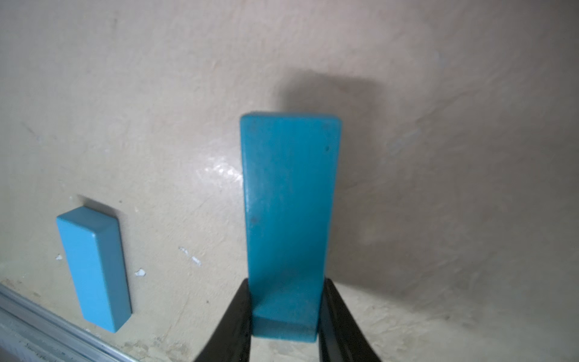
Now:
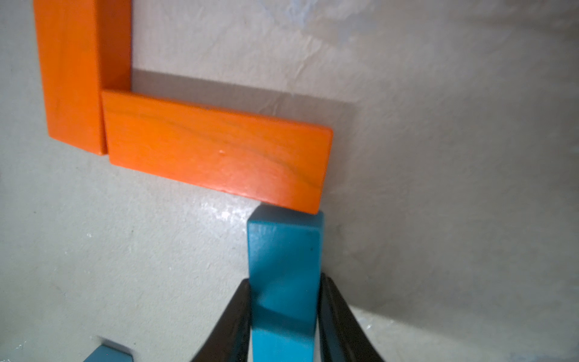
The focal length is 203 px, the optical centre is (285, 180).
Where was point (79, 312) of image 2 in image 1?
[56, 163]
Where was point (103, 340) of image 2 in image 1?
[85, 200]
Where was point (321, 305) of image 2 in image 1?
on the gripper
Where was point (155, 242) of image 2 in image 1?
[146, 36]
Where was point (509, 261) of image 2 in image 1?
out of view
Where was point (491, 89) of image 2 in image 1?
out of view
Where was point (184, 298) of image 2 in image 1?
[180, 126]
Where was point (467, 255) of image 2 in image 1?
out of view
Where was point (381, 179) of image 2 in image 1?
out of view
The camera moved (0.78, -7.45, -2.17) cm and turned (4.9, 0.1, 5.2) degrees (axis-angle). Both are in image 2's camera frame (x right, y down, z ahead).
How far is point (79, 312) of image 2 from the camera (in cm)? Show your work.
Match in image 1: (56, 163)
Lens distortion: small, but non-square pixels can throw off triangulation
Depth ≈ 14.4 cm
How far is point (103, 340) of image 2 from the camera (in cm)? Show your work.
Match in image 1: (85, 200)
Lens distortion: small, but non-square pixels can throw off triangulation
Depth ≈ 14.8 cm
